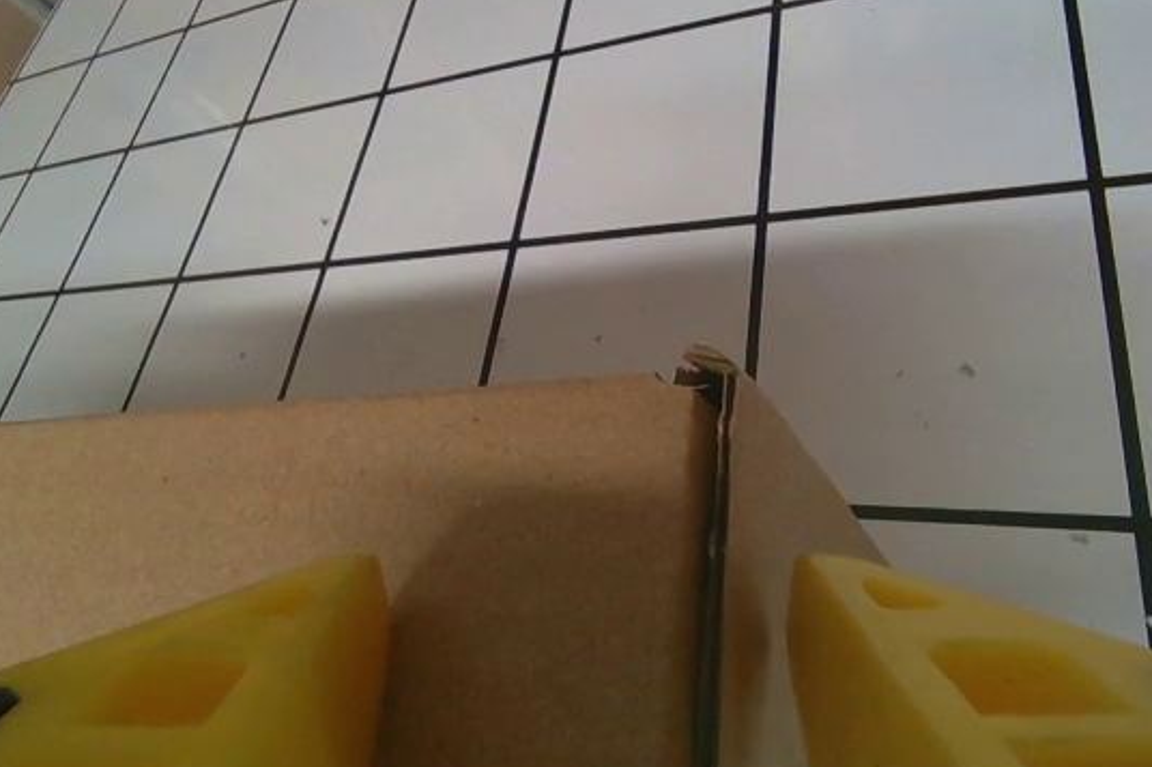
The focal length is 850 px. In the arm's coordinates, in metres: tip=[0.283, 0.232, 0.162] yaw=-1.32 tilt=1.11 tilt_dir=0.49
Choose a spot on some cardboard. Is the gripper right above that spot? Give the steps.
Cardboard: pixel (585, 542)
Spot straight below the gripper: (587, 605)
Gap right in the picture: about 0.003 m
Gap up in the picture: about 0.004 m
Picture right, in the arm's axes = (cos(yaw), sin(yaw)) = (cos(-1.32), sin(-1.32)) = (0.248, -0.969)
Picture up, in the arm's axes = (-sin(yaw), cos(yaw)) = (0.969, 0.248)
Move = gap right * picture right + gap up * picture up = 0.003 * (0.248, -0.969) + 0.004 * (0.969, 0.248) = (0.005, -0.002) m
Goal = tip + move = (0.283, 0.232) + (0.005, -0.002) = (0.288, 0.230) m
Distance to move = sqrt(0.005^2 + (-0.002)^2) = 0.005 m
Lined up (within 0.02 m)? 0.005 < 0.02, so yes
